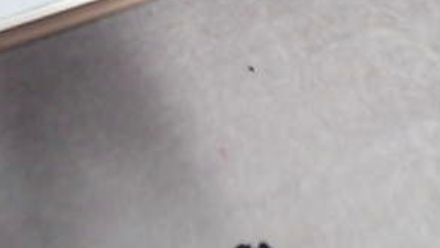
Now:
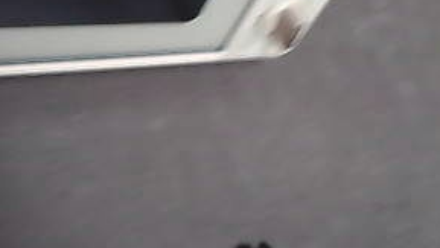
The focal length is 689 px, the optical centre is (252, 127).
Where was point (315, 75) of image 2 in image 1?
out of view
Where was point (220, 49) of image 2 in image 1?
out of view
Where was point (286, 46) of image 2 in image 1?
out of view
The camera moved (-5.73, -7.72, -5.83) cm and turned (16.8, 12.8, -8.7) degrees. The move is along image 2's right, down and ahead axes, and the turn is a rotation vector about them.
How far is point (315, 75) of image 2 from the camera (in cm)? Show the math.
Same point in image 1: out of view, so can't triangulate
Depth ~ 59.2 cm
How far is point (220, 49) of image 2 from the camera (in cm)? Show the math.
Same point in image 1: out of view, so can't triangulate
Depth ~ 51.0 cm
